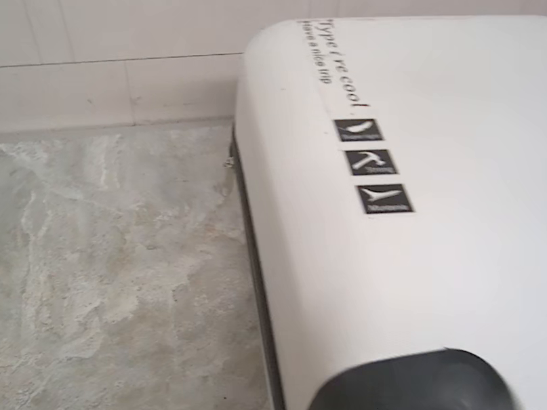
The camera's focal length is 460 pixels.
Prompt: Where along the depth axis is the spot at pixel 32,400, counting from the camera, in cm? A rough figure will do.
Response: The depth is 36 centimetres.

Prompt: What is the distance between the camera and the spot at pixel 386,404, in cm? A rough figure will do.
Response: 17 centimetres or so.

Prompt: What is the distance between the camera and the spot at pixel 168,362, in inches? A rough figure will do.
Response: I'd estimate 16 inches.

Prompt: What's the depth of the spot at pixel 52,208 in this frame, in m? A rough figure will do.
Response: Somewhere near 0.51 metres.

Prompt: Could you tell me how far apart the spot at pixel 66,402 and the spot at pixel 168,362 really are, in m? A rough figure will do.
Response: Approximately 0.09 metres.

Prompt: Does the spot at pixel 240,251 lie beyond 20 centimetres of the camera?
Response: yes

